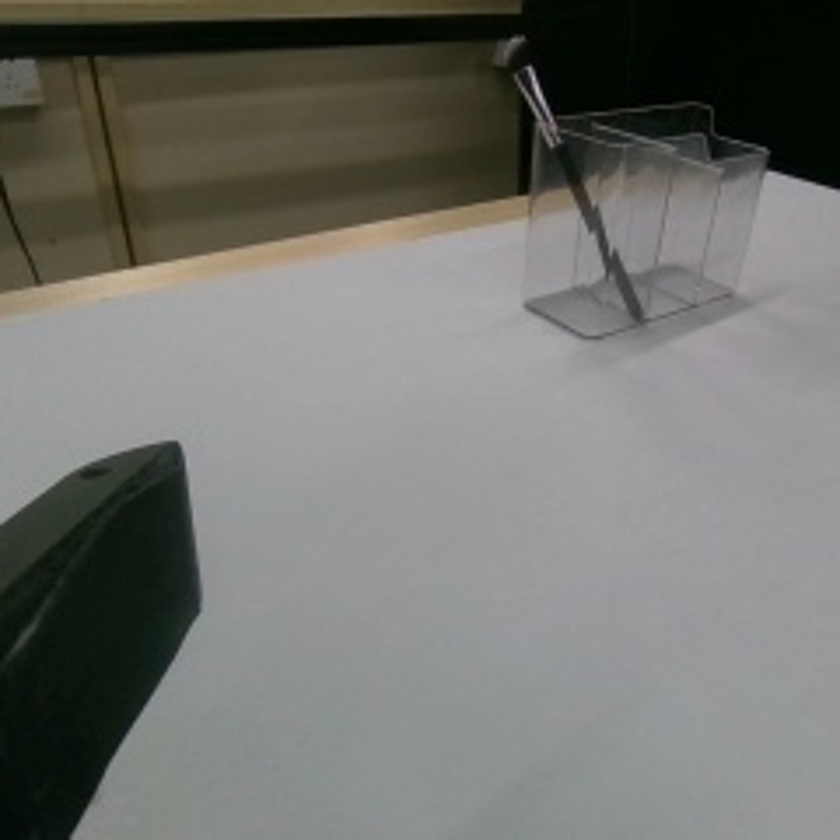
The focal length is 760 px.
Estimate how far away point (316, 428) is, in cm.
31.9
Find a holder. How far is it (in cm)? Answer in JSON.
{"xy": [670, 176], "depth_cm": 37.4}
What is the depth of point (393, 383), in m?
0.353
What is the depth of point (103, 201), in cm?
137.3
